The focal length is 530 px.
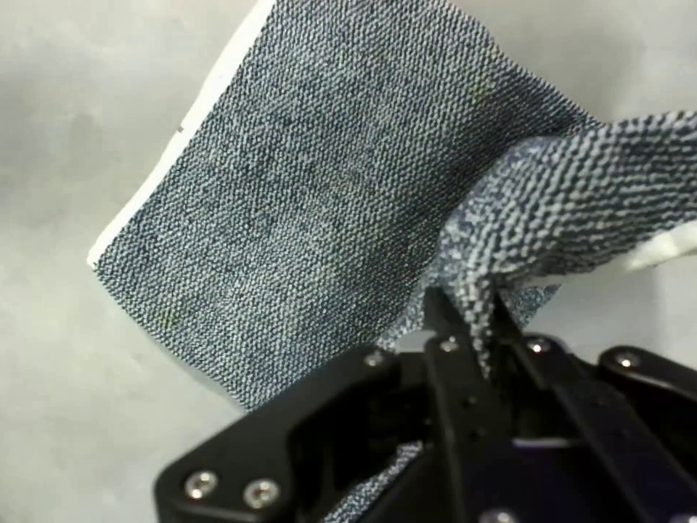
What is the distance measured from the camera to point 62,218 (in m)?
0.343

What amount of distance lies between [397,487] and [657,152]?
0.129 metres

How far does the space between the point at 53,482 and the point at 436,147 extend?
32.6 cm

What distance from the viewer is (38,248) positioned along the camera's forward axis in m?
0.346

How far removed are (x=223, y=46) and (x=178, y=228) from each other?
112 millimetres

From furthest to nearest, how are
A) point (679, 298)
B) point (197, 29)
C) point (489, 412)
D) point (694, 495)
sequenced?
1. point (197, 29)
2. point (679, 298)
3. point (489, 412)
4. point (694, 495)

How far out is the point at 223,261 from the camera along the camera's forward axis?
1.051 ft

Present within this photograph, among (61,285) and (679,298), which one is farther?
(61,285)

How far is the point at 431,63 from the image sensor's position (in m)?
0.299

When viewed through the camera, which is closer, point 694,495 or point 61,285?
point 694,495

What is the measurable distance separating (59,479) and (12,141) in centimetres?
21.9

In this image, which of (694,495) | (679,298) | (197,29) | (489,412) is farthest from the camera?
(197,29)

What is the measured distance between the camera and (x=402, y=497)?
8.3cm

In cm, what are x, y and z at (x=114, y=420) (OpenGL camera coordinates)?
(-15.0, -10.2, -35.0)

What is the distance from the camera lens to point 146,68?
331 mm

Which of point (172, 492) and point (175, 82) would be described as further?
point (175, 82)

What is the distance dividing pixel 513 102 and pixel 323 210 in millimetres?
124

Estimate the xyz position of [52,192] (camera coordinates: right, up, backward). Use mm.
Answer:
(-185, 43, -342)

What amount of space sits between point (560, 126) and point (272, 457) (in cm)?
26.9

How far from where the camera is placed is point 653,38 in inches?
11.66

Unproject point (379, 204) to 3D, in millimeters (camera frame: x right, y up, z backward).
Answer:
(18, 32, -303)

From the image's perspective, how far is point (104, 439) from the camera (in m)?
0.352

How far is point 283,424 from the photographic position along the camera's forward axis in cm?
9.8
